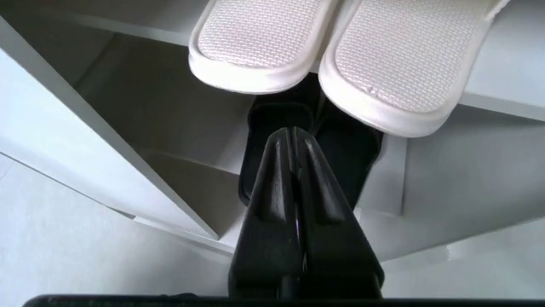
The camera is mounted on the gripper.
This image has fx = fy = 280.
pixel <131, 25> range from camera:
20.8 centimeters.
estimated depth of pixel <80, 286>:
62.6 centimeters.
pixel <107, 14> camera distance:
21.0 centimeters.
